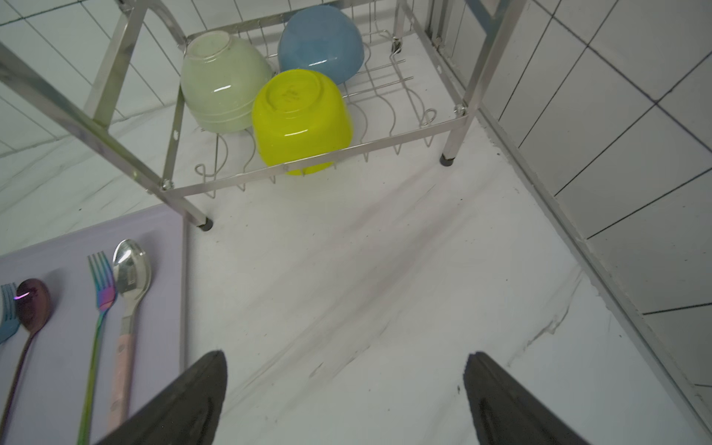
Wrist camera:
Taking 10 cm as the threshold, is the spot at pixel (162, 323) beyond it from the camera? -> Yes.
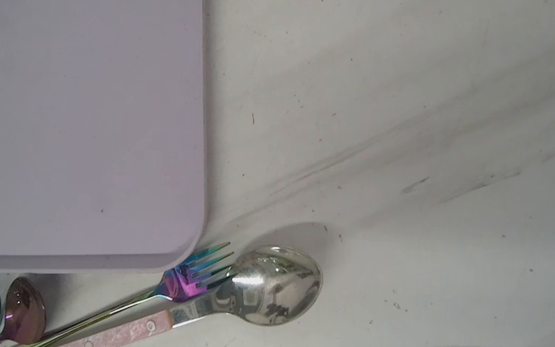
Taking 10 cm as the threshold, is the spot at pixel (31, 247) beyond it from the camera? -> Yes.
